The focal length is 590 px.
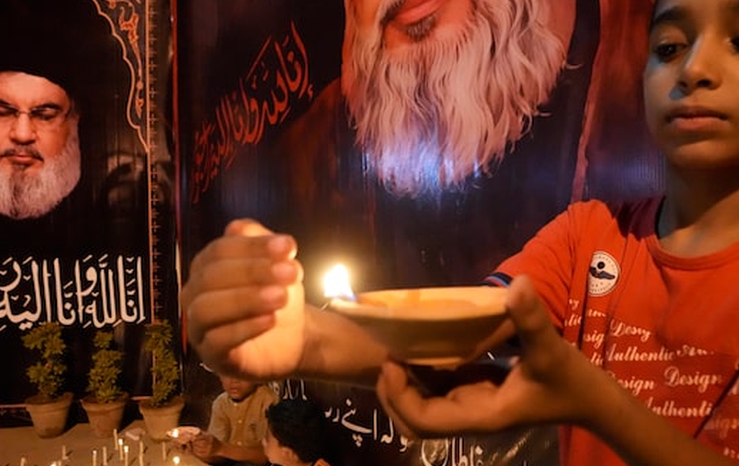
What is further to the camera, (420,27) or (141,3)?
(141,3)

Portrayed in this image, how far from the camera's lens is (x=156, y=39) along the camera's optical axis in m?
6.19

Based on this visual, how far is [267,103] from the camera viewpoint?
4481 millimetres

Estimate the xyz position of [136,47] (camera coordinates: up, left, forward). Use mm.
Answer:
(1915, 2380, 6169)

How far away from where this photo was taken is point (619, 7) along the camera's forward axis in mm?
1998

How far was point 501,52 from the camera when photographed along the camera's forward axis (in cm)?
249

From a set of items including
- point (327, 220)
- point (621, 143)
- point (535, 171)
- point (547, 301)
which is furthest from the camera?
point (327, 220)

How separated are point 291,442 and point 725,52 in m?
3.30

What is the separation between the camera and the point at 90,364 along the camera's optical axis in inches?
249

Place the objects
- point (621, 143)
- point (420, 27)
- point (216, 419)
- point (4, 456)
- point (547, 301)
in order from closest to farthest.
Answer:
point (547, 301), point (621, 143), point (420, 27), point (216, 419), point (4, 456)

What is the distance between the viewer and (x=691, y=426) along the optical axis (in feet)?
3.27

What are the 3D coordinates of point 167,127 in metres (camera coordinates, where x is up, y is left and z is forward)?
(1.11, 2.09, 6.28)

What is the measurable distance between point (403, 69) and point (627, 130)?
1431mm

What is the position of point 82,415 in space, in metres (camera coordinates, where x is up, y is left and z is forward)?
(-1.87, 2.94, 6.40)

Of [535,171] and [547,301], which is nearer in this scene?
[547,301]

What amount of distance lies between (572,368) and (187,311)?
0.61m

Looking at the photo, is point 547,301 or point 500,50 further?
point 500,50

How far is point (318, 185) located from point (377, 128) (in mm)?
730

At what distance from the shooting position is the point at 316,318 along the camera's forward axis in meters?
1.12

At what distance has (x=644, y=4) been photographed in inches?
75.0

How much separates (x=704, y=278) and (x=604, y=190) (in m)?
1.10

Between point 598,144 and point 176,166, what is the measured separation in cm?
509

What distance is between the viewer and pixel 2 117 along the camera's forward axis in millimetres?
6147
